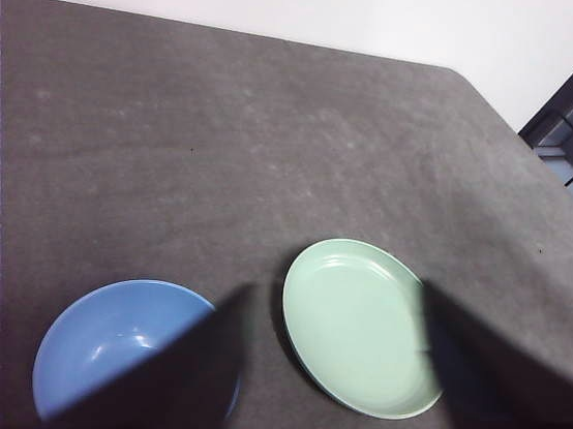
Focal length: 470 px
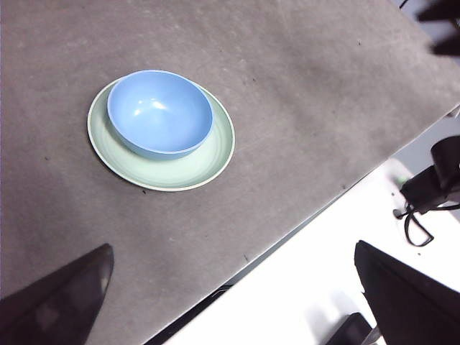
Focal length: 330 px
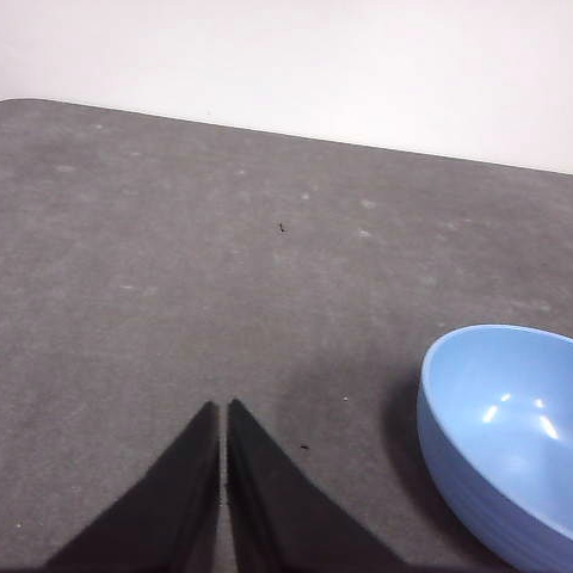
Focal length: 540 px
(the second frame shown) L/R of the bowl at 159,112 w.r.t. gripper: left
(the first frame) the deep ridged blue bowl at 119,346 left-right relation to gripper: left
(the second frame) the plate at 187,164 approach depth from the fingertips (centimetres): 32.7
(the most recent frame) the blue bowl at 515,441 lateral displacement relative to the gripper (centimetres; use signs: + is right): 15.1
